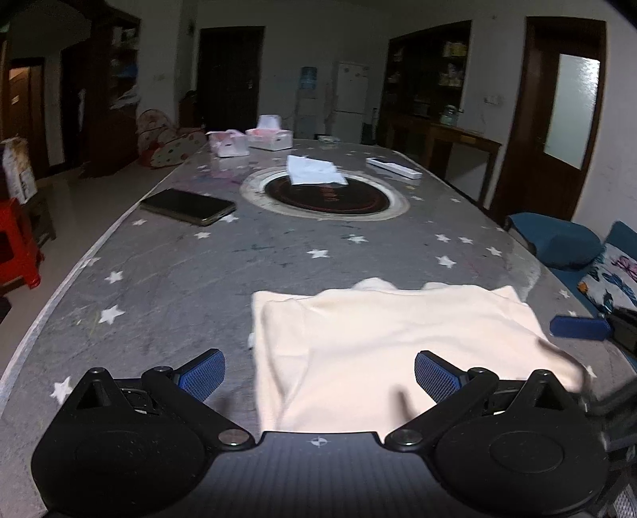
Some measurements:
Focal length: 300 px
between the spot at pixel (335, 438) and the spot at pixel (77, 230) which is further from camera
The spot at pixel (77, 230) is further away.

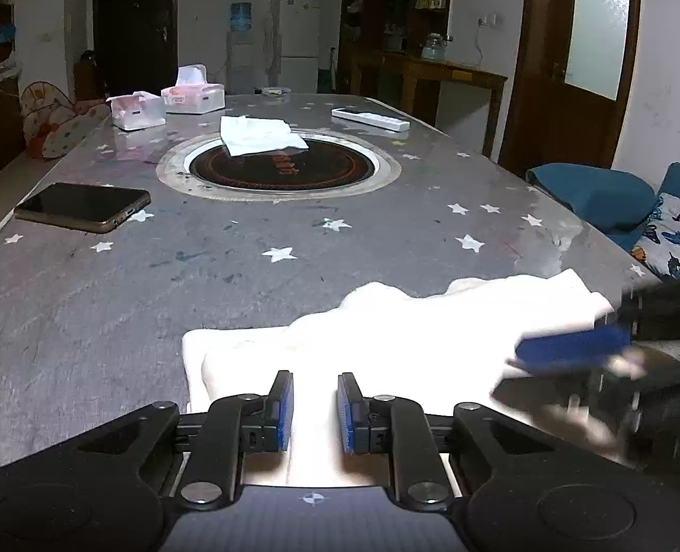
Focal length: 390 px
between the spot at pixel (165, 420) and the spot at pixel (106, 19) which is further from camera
The spot at pixel (106, 19) is further away.

